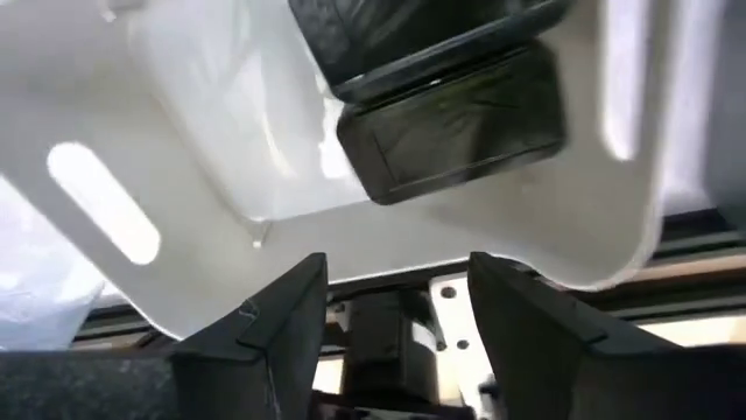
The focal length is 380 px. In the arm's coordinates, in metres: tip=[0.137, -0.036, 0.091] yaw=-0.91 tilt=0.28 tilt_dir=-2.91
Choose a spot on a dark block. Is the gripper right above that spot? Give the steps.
Dark block: at (455, 121)
Going straight down, the gripper lands at: (414, 134)
Error right in the image ≈ 0.010 m
Error up in the image ≈ 0.039 m
Image right, in the arm's axes = (cos(yaw), sin(yaw)) = (cos(-0.91), sin(-0.91)) = (0.614, -0.790)
Image up, in the arm's axes = (-sin(yaw), cos(yaw)) = (0.790, 0.614)
Move = error right × image right + error up × image up = 0.010 × (0.614, -0.790) + 0.039 × (0.790, 0.614) = (0.037, 0.016) m
Goal = tip + move = (0.137, -0.036) + (0.037, 0.016) = (0.174, -0.020) m
Length of the move = √(0.037² + 0.016²) = 0.040 m
Lined up (within 0.02 m)? 0.040 ≥ 0.02, so no
